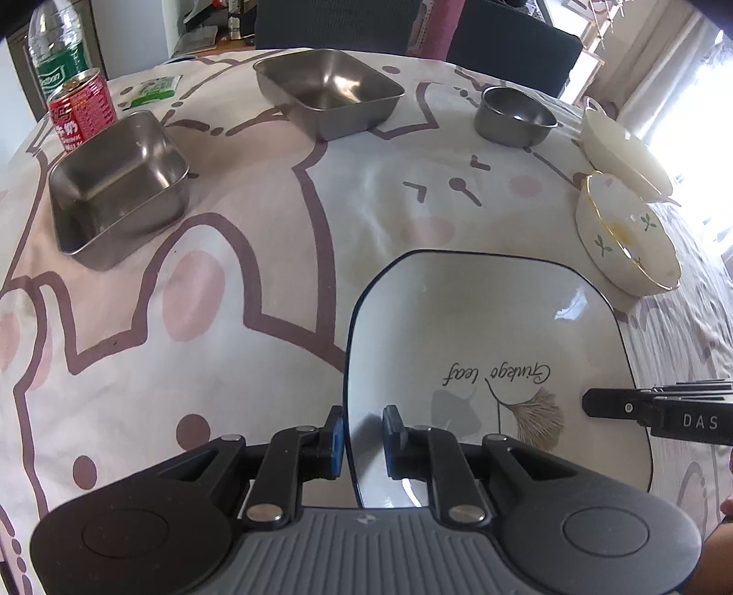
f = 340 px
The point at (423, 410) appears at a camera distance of 17.6 cm.
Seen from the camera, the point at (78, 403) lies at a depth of 15.8 cm.
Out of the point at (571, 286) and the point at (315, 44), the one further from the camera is the point at (315, 44).
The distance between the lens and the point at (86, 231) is 19.6 cm.
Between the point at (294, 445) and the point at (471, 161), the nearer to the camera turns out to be the point at (294, 445).
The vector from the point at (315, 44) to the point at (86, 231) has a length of 75.2 cm.
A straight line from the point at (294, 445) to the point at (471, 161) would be 31.4 cm long.
